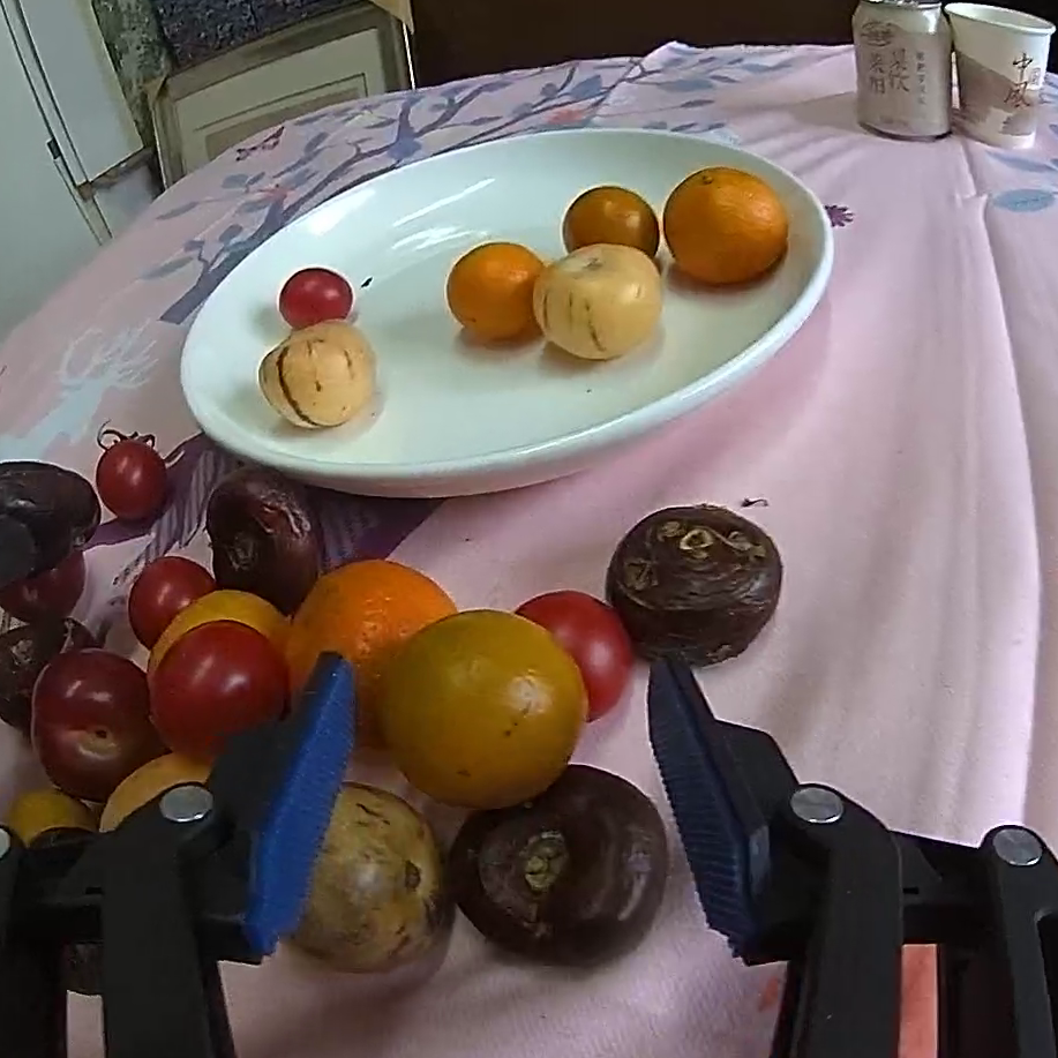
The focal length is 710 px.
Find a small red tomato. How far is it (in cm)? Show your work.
Location: (580, 621)
Edges: (551, 592), (622, 693)
Span in the image = √((622 − 551)² + (693 − 592)²) = 123 px
True span ≈ 2.7 cm
Depth = focal length × true span / span in the image = 710 × 2.7 / 123 = 15.6 cm
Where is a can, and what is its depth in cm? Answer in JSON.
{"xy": [901, 32], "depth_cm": 30.7}
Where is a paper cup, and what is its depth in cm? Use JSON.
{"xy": [1004, 49], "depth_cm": 27.6}
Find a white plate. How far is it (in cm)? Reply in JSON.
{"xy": [465, 418], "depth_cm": 23.6}
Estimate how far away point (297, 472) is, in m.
0.190
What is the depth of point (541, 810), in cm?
12.5
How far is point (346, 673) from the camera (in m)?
0.115
